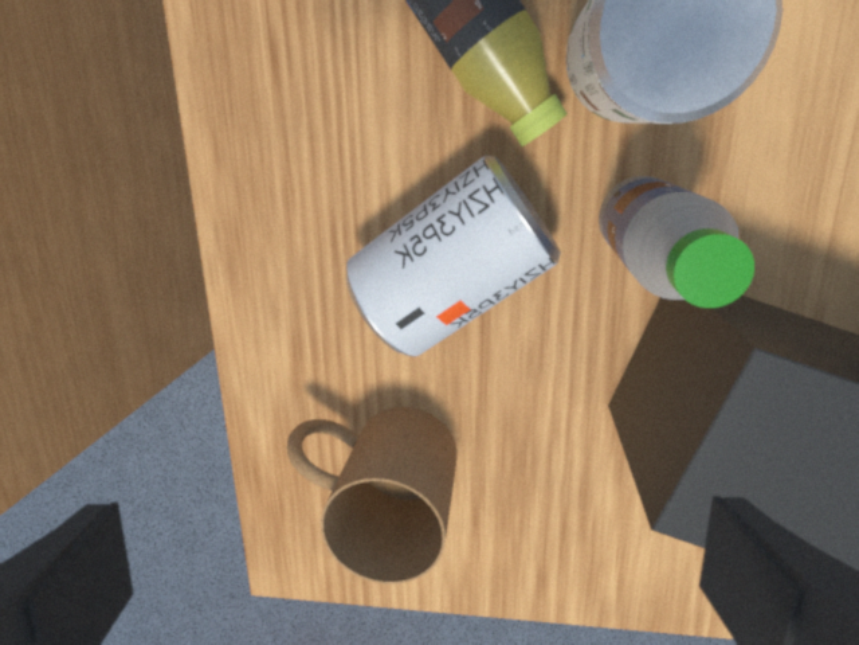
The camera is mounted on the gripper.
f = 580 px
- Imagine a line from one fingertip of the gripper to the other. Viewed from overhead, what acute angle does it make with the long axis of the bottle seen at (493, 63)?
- about 54 degrees
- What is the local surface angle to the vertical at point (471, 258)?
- about 88 degrees
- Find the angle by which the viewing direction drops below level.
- about 69 degrees
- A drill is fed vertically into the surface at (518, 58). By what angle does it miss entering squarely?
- about 29 degrees
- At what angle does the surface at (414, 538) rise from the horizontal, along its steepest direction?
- about 90 degrees
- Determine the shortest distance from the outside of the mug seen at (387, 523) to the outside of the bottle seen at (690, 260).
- about 7 in
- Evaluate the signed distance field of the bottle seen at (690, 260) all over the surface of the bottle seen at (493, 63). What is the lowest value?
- about 2 in
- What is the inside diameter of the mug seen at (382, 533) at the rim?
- about 3 in
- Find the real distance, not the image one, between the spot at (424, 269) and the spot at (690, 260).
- about 5 in
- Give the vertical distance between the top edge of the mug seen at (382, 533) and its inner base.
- about 3 in
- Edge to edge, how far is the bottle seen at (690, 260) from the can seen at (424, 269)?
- about 1 in
